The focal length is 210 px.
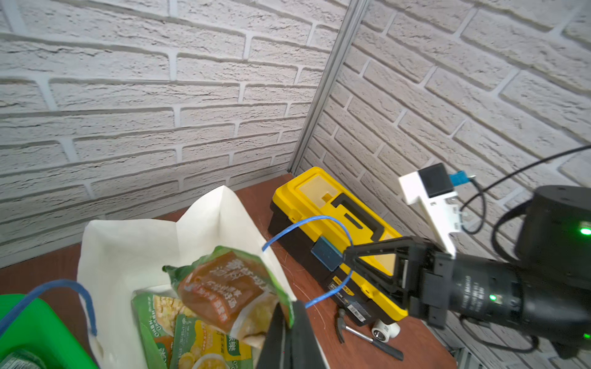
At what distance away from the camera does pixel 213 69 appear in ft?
1.350

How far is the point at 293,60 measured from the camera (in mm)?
525

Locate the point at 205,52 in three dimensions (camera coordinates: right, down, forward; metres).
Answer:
(-0.160, -0.238, 0.384)

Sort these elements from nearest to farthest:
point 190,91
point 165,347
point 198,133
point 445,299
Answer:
1. point 445,299
2. point 165,347
3. point 190,91
4. point 198,133

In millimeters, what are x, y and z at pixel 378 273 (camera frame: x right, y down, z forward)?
(106, 96, 253)

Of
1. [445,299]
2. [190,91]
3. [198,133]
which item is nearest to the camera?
[445,299]

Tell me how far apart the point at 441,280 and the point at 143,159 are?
54.5 centimetres

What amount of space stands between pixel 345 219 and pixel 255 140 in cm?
33.4

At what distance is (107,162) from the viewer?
0.412m

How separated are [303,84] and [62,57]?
48.5 centimetres

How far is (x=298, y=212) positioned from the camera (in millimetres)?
481

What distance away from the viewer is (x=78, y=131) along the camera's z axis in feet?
1.170

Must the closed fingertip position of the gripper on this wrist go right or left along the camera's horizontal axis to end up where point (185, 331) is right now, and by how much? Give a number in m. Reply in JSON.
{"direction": "left", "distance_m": 0.177}

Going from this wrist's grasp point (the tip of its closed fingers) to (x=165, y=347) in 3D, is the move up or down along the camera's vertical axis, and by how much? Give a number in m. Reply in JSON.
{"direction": "down", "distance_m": 0.180}

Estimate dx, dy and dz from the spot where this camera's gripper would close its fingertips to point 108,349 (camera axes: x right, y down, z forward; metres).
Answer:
(-0.158, 0.079, 0.083)

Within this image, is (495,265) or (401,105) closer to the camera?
(495,265)

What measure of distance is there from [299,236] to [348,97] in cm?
40.6

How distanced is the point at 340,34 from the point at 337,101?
162 mm

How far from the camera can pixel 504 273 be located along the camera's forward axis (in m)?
0.200

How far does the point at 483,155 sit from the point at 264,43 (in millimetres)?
512

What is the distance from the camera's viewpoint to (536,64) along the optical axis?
35.1 centimetres

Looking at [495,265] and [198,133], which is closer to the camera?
[495,265]

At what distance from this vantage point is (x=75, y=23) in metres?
0.276

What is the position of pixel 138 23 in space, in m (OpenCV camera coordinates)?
(-0.224, -0.230, 0.305)

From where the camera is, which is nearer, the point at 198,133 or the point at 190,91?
the point at 190,91

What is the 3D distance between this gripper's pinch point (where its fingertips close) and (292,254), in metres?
0.484

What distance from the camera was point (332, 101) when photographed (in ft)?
2.157
